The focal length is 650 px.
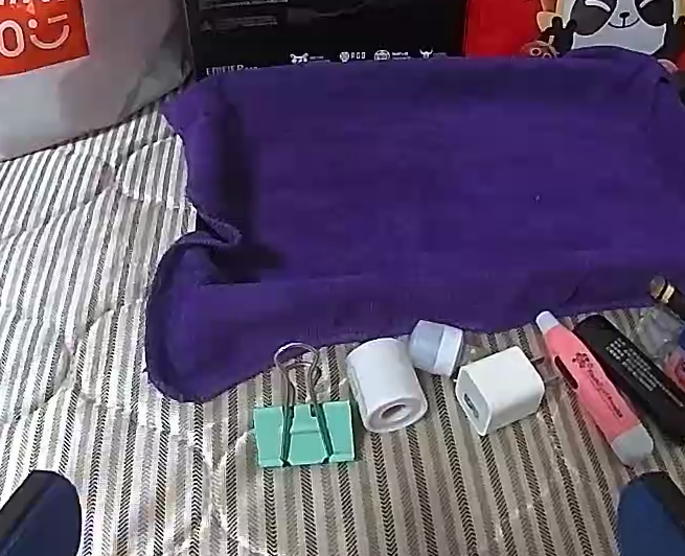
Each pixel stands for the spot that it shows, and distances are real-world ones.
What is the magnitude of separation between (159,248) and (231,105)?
117 mm

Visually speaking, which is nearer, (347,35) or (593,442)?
(593,442)

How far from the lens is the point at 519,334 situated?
12.24 inches

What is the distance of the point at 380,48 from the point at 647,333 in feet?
0.953

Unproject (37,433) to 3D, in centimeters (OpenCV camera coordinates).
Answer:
(-14.5, 7.3, 27.4)

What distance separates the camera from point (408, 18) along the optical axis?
0.451 m

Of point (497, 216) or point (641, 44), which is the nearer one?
point (497, 216)

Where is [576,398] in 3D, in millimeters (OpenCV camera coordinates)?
(111, 57, 286)

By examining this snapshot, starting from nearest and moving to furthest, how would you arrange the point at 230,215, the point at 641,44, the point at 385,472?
the point at 385,472 < the point at 230,215 < the point at 641,44

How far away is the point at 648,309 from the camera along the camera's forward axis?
1.055ft

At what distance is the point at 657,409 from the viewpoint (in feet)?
0.881

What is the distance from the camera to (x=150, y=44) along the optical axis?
0.431 meters

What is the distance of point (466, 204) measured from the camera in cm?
37.3

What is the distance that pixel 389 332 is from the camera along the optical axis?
306 mm

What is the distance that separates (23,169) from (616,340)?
0.400m

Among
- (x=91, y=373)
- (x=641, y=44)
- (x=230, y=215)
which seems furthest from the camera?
(x=641, y=44)

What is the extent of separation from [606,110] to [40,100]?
1.324 ft

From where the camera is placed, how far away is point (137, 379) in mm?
297

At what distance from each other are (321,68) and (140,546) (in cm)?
32.2

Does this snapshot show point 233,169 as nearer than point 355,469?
No

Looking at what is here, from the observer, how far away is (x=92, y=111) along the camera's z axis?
0.422 m

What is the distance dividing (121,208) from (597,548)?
326mm

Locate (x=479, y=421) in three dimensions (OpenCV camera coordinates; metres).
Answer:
(0.060, 0.063, 0.271)
